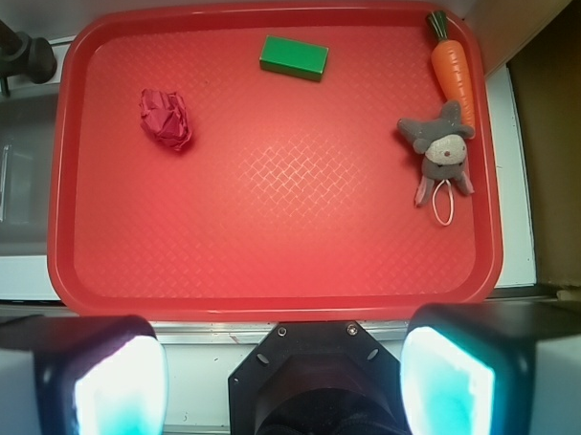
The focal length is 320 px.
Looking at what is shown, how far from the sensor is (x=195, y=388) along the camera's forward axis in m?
0.292

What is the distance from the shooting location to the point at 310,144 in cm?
31.3

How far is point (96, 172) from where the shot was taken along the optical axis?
30.3 cm

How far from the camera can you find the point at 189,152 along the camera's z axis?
1.010 feet

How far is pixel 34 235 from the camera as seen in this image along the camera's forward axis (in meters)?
0.308

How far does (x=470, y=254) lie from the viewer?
1.005 ft

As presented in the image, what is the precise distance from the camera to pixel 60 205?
0.288 m

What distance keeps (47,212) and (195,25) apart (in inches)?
9.95

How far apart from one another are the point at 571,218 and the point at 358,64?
24.6 centimetres

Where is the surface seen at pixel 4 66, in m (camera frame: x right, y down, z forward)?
(-0.302, -0.161, 0.288)

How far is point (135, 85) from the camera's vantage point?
0.314 meters

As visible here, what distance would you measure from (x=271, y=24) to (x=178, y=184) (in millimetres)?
192

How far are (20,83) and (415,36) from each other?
44.4cm

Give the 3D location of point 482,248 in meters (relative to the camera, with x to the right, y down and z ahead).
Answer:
(0.184, 0.029, 0.301)

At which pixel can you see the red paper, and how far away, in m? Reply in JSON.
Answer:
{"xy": [166, 119], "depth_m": 0.286}
